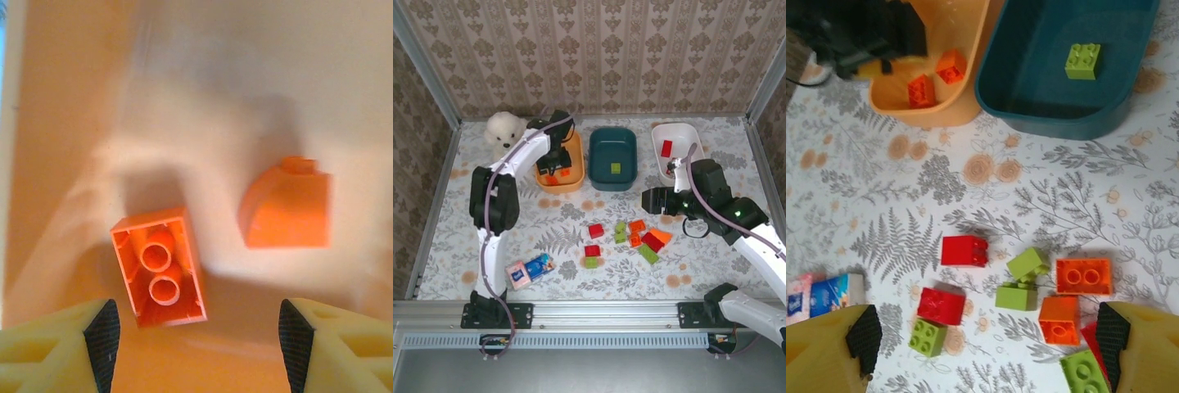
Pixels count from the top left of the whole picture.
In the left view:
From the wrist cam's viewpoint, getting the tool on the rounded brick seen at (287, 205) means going up.
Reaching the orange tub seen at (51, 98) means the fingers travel 4.6 cm to the left, 5.6 cm up and 3.2 cm forward.
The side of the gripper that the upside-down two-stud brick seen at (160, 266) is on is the left.
